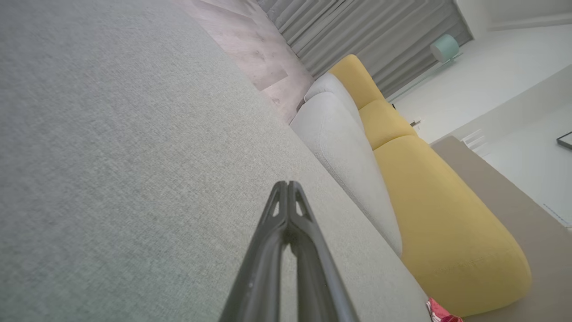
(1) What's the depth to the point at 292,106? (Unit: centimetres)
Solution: approx. 179.4 centimetres
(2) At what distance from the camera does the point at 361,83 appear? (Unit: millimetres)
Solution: approx. 2591 millimetres
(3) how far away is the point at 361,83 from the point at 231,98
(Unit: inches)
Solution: approx. 105.0 inches
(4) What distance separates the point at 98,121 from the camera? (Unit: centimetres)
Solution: approx. 14.4 centimetres
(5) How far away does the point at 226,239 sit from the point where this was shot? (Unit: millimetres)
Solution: approx. 172 millimetres
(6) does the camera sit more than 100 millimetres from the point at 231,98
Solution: yes
